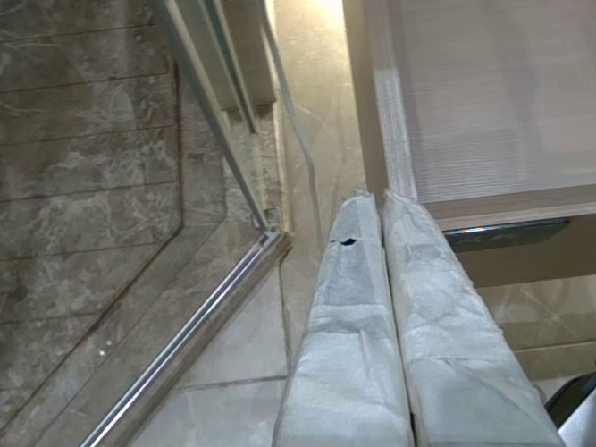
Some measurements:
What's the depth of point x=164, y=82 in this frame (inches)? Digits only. 31.4
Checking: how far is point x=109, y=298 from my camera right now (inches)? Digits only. 27.9
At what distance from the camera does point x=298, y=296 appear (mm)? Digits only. 720
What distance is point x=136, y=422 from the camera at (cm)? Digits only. 66.5
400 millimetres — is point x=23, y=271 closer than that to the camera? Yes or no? no
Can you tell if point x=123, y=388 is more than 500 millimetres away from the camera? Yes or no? yes
